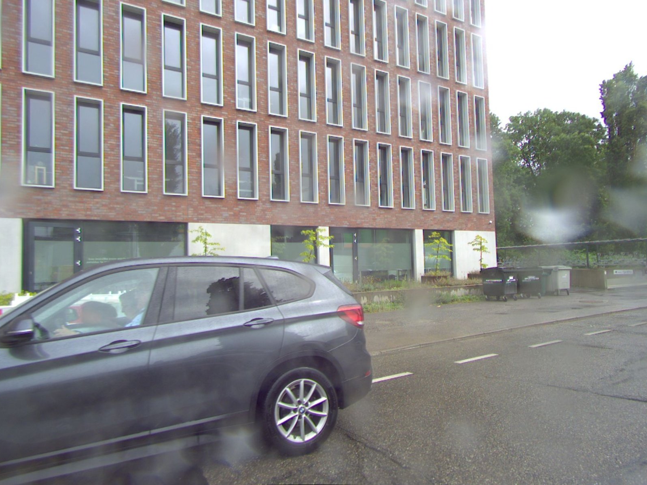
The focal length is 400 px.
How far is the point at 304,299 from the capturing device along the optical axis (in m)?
3.49

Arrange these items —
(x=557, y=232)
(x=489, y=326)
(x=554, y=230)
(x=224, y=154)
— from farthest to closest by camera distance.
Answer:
(x=554, y=230) → (x=557, y=232) → (x=224, y=154) → (x=489, y=326)

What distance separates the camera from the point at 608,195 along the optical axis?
192ft

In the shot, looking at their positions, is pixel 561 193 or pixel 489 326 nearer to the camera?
pixel 489 326

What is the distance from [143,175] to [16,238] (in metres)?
4.16

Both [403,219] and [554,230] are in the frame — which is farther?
[554,230]

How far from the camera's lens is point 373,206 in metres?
18.5

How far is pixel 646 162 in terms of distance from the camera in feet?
178

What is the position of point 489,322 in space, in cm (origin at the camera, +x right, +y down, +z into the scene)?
(402, 187, 971)

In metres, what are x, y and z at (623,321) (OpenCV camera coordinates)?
(7.15, 1.83, 9.65)

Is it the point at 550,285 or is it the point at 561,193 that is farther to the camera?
the point at 561,193

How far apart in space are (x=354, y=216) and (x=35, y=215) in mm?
11882

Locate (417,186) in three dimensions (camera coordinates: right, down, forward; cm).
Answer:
(467, -266, 1992)

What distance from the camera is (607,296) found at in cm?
1595

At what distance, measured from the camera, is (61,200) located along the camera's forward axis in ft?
40.7

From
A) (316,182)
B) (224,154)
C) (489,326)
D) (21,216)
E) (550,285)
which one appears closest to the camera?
(489,326)

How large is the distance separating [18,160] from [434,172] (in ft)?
56.8

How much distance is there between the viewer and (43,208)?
1212cm

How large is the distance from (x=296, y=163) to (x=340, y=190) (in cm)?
233

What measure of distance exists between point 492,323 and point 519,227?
4863 centimetres

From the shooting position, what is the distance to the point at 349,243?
59.1 feet

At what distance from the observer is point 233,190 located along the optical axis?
15227 mm

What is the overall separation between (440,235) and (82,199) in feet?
45.5
